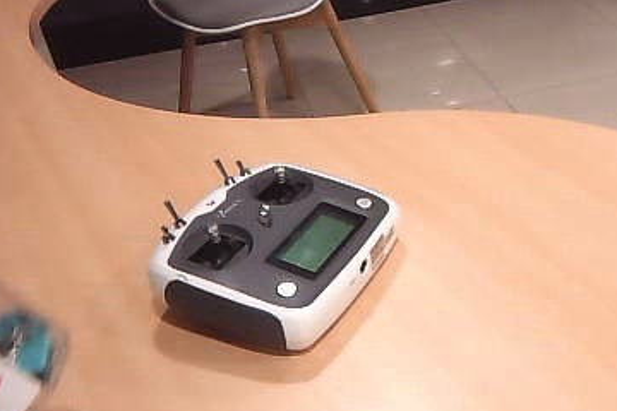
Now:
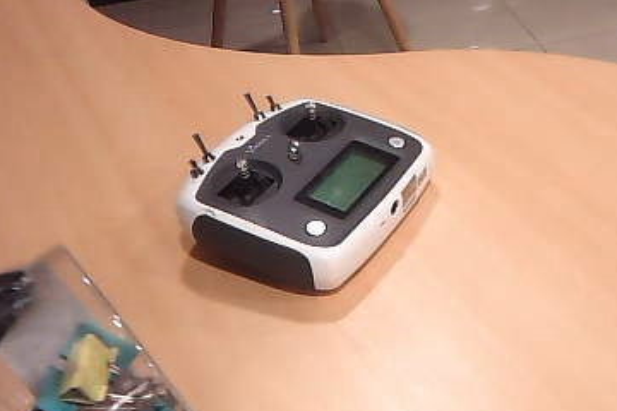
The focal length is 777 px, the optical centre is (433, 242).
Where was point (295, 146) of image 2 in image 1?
[265, 209]
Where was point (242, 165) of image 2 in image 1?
[213, 230]
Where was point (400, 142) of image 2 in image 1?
[367, 203]
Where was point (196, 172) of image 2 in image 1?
[167, 238]
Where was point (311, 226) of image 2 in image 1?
[282, 288]
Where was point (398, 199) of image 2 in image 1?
[367, 258]
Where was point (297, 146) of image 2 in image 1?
[267, 209]
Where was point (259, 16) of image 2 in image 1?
[227, 75]
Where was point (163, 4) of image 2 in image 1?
[130, 66]
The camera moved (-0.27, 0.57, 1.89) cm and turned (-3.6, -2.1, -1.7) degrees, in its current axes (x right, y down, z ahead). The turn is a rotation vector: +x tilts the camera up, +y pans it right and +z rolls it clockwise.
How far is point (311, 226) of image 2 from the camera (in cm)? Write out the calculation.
Match in image 1: (282, 288)
Lens distortion: small
With the camera's turn undone = (282, 288) rotated by (3.6, 2.1, 1.7) degrees = (311, 235)
Disparity in y = 235 − 226 = 9 px, too small to triangulate
Estimated depth ≈ 55.5 cm
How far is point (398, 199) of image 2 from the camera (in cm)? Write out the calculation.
Match in image 1: (367, 258)
Lens distortion: small
With the camera's turn undone = (367, 258) rotated by (3.6, 2.1, 1.7) degrees = (396, 208)
Disparity in y = 208 − 199 = 9 px, too small to triangulate
Estimated depth ≈ 59.9 cm
